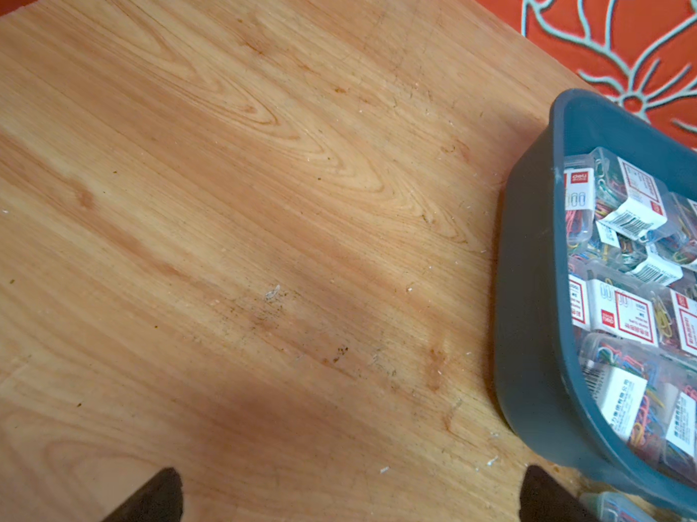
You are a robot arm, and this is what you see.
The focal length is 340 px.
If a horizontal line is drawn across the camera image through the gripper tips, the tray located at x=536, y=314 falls above it.
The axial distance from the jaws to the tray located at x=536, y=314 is 9.2 centimetres.
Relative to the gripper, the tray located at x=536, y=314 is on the right.
